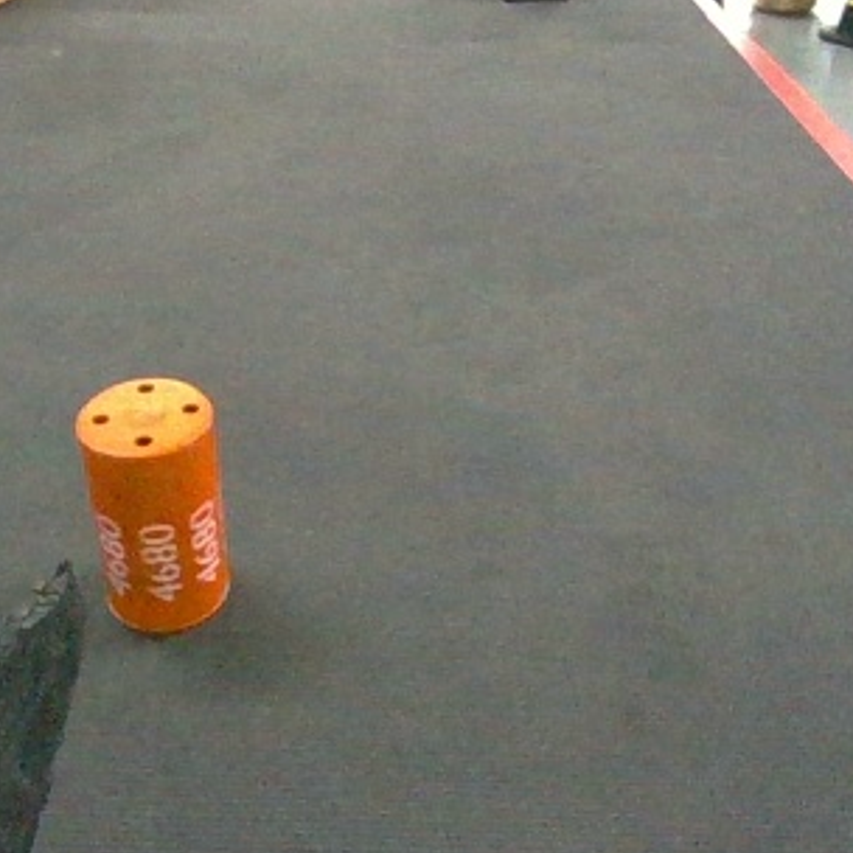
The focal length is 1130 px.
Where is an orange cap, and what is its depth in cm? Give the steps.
Pixel: (155, 509)
Edge pixels: (137, 380), (182, 632)
Span in the image = sqrt((182 - 137)**2 + (632 - 380)**2) = 256 px
True span ~ 9.1 cm
Distance = focal length * true span / span in the image = 1130 * 9.1 / 256 = 40.2 cm
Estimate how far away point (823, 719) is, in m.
0.375
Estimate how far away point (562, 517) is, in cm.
46.2
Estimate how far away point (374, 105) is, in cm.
93.1
